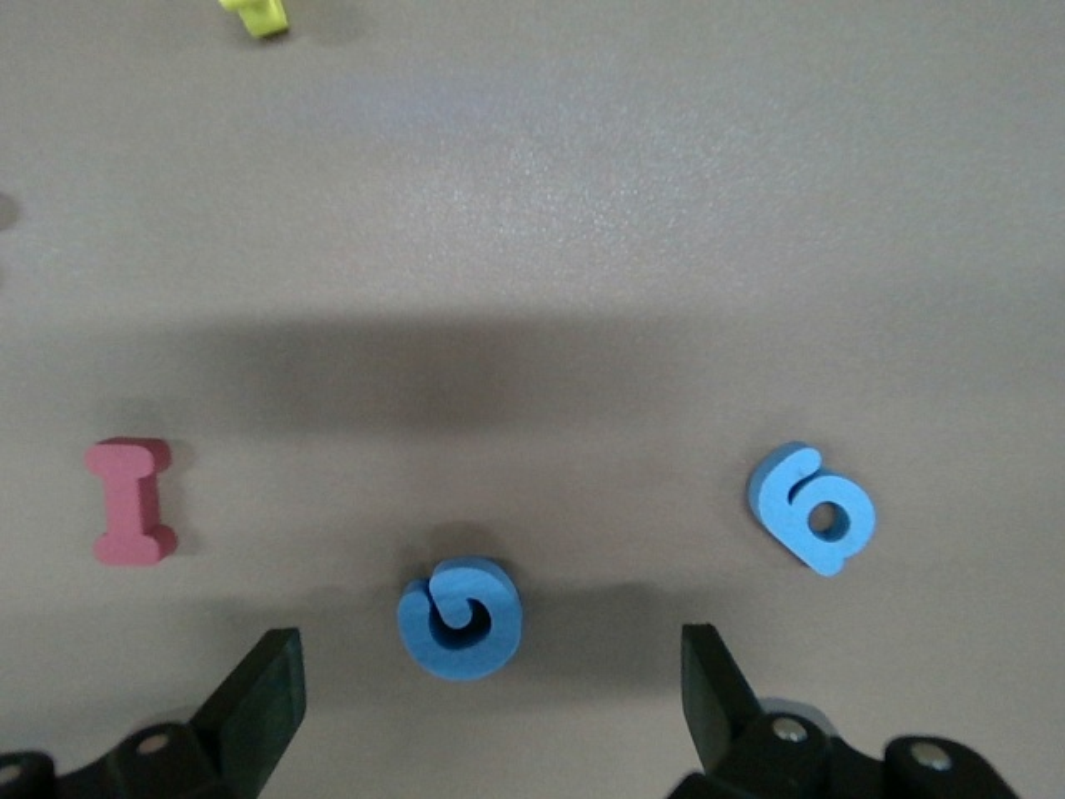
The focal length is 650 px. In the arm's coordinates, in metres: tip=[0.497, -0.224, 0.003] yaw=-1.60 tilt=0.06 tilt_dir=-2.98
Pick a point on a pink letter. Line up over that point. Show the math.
Pink letter: pixel (127, 465)
Going straight down, the gripper lands at: (494, 631)
Offset right in the image ≈ -0.089 m
Offset up in the image ≈ 0.045 m
Image right, in the arm's axes = (cos(yaw), sin(yaw)) = (cos(-1.60), sin(-1.60)) = (-0.029, -1.000)
Image up, in the arm's axes = (-sin(yaw), cos(yaw)) = (1.000, -0.029)
Move = offset right × image right + offset up × image up = -0.089 × (-0.029, -1.000) + 0.045 × (1.000, -0.029) = (0.048, 0.088) m
New position = tip + move = (0.497, -0.224) + (0.048, 0.088) = (0.545, -0.136) m
Length of the move = √(0.048² + 0.088²) = 0.100 m
Lined up before the move (within 0.02 m)? 0.100 ≥ 0.02, so no
